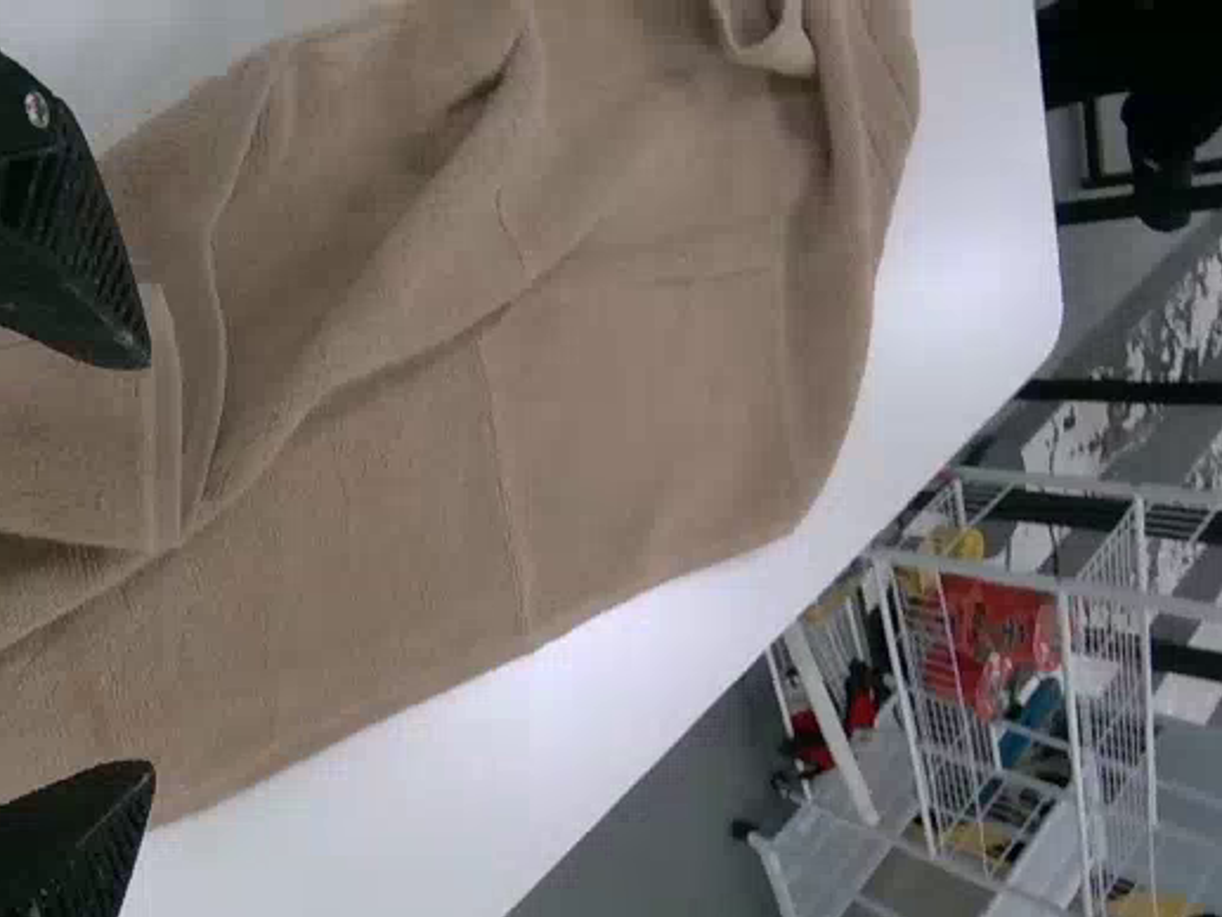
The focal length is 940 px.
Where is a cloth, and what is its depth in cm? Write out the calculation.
Pixel: (509, 277)
Edge pixels: (175, 110), (447, 687)
Apparent span = sqrt((447 - 175)**2 + (687 - 110)**2) = 638 px
True span ~ 25.1 cm
Depth = focal length * true span / apparent span = 940 * 25.1 / 638 = 37.0 cm
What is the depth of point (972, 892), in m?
2.022
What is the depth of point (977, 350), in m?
0.664
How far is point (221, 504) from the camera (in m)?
0.342
